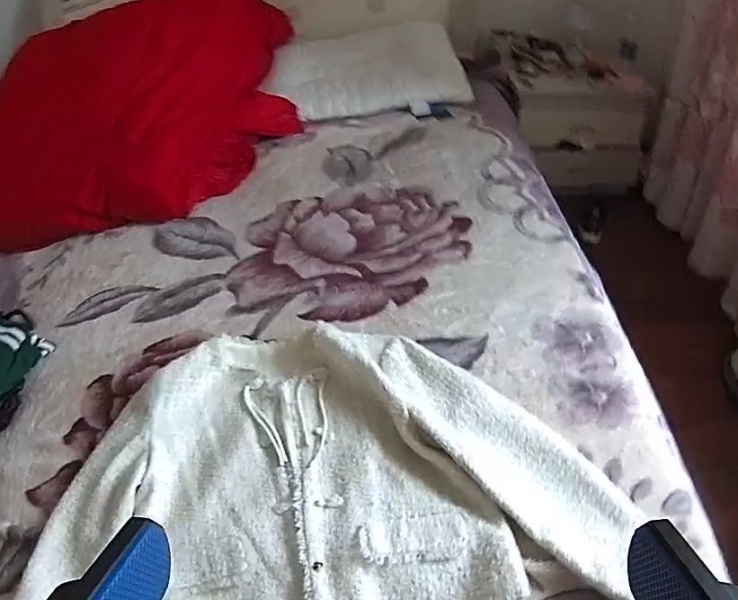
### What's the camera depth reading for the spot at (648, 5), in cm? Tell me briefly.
Close to 149 cm.

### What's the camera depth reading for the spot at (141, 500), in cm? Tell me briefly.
Close to 47 cm.

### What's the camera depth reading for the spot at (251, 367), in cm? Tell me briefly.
Close to 62 cm.

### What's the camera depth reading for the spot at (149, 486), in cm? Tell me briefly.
Close to 49 cm.

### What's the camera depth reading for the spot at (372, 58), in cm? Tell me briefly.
Close to 122 cm.

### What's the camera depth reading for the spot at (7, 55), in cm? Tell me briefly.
Close to 157 cm.

